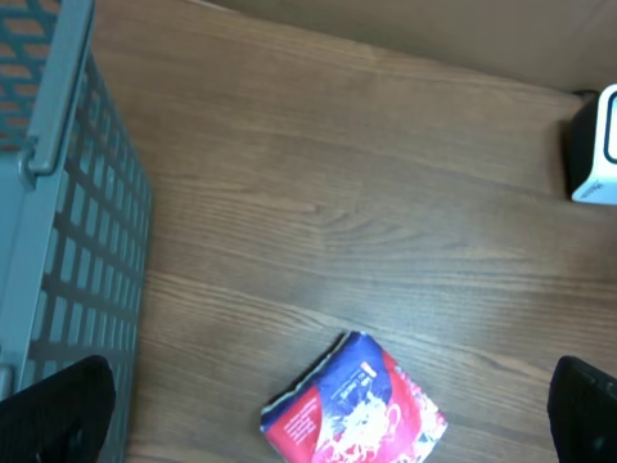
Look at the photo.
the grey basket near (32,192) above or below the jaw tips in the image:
above
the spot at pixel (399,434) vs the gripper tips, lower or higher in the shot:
lower
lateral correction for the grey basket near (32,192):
left
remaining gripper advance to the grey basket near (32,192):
13cm
